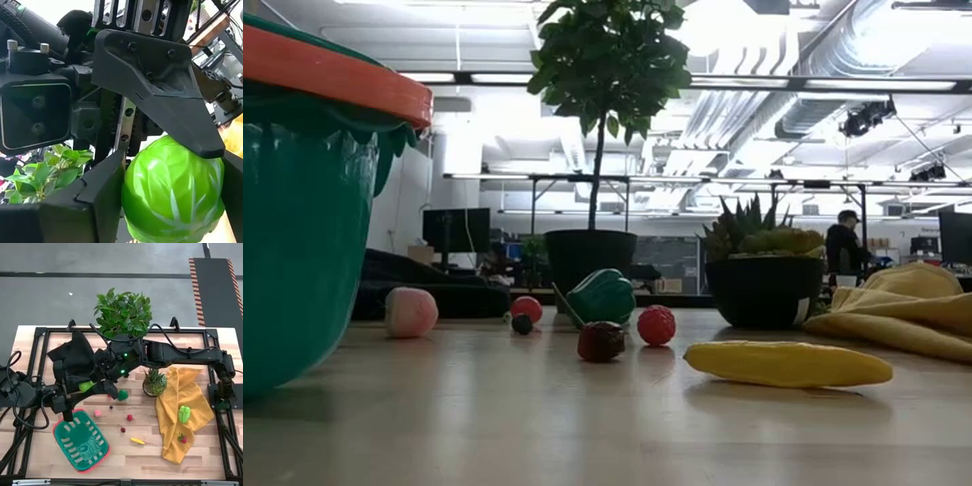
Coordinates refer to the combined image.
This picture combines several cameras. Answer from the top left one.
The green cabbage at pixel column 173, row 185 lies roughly 3.0 centimetres from the fingertips.
